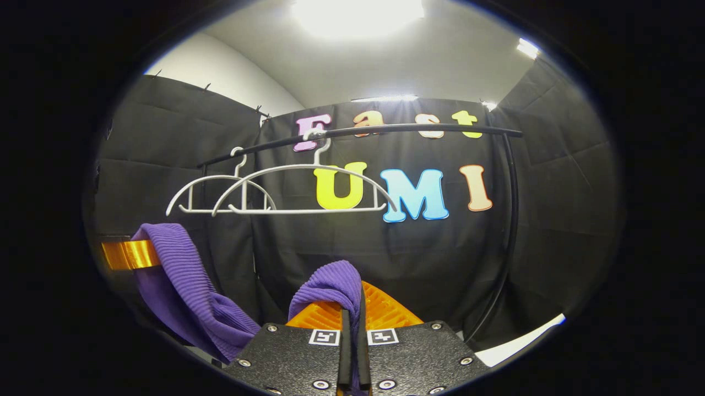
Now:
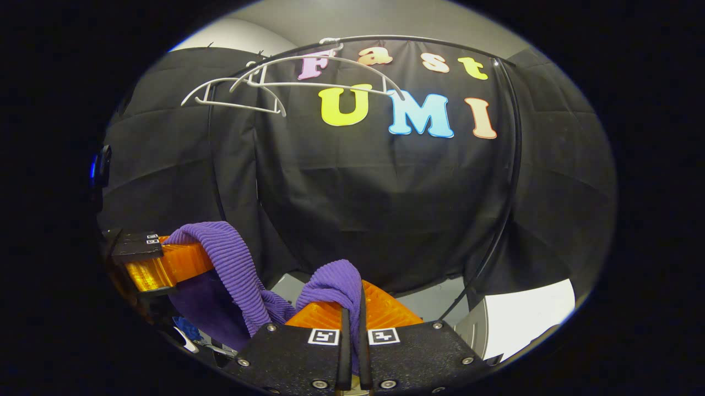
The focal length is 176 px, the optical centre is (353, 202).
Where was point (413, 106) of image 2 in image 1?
[408, 189]
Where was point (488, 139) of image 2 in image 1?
[483, 211]
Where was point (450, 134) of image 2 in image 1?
[445, 214]
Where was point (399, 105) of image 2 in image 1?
[394, 189]
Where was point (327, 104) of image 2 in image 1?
[322, 185]
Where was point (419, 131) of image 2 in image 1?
[414, 216]
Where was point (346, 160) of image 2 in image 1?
[341, 247]
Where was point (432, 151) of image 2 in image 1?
[426, 236]
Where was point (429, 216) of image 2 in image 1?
[425, 296]
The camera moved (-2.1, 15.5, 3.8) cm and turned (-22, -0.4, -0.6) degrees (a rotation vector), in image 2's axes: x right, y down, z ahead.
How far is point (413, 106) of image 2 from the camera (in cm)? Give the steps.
Match in image 1: (408, 189)
Lens distortion: too large to triangulate
Depth by eye ~ 75.4 cm
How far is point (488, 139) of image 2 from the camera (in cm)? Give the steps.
Match in image 1: (483, 211)
Lens distortion: too large to triangulate
Depth by eye ~ 68.2 cm
